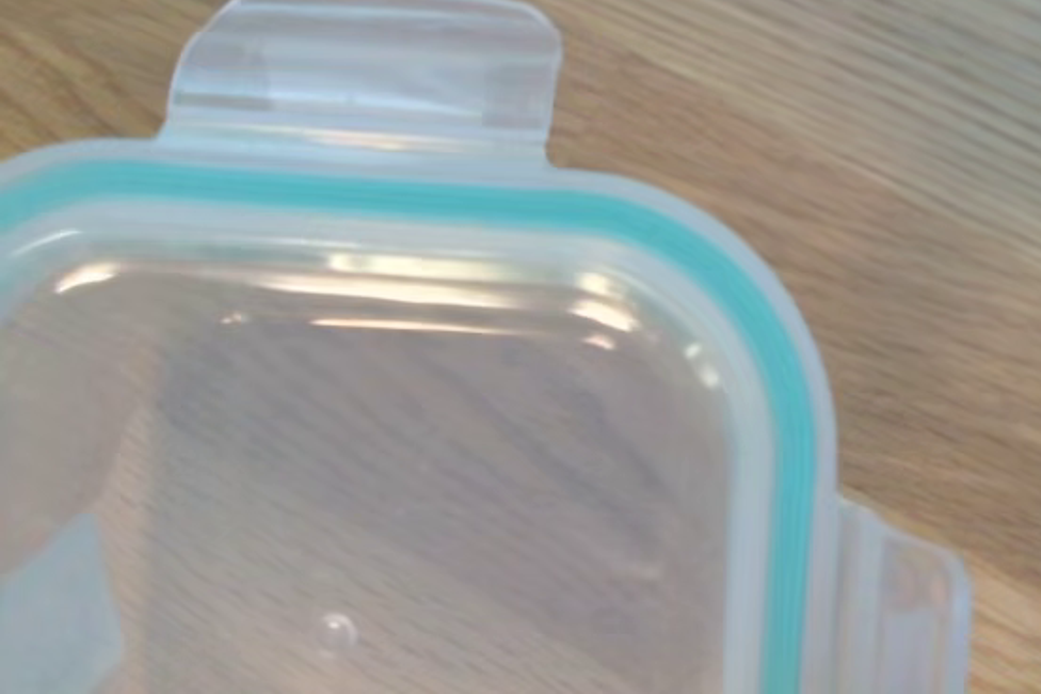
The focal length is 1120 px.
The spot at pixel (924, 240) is 0.000 meters above the table.
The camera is 0.209 meters above the table.
